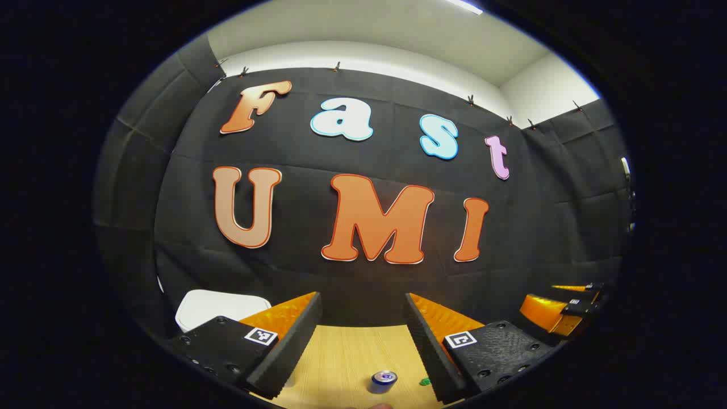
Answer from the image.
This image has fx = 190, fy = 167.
Is distance camera to the surface at (272, 227) smaller than 20 cm?
Answer: Nope
Is distance camera to the surface at (405, 110) smaller than 52 cm?
Answer: Nope
Is distance camera to the surface at (332, 289) smaller than 40 cm?
Answer: Nope
Is distance camera to the surface at (312, 151) smaller than 30 cm?
Answer: Nope
Is distance camera to the surface at (238, 145) smaller than 100 cm?
Answer: Yep
